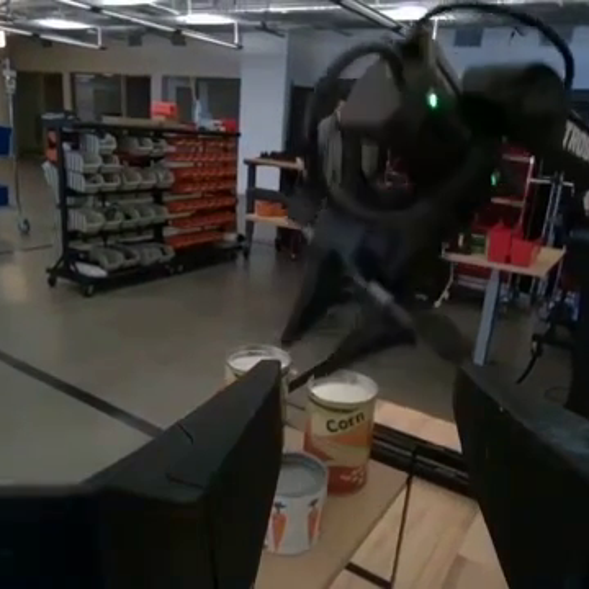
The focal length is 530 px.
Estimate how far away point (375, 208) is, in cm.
34.6
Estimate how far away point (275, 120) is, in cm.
562.1
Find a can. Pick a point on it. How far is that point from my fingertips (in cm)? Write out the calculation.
Where the fingertips would meet: at (379, 391), depth ≈ 11.0 cm
Can: at (339, 409), depth ≈ 47.3 cm
Ahead = object depth - fingertip depth = 47.3 - 11.0 = 36.3 cm
Right of the fingertips ≈ -0.2 cm
Down from the fingertips ≈ 7.9 cm
Straight-line distance = √(ahead² + right² + down²) = √(36.3² + (-0.2)² + 7.9²) = 37.2 cm
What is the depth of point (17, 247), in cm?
519.6
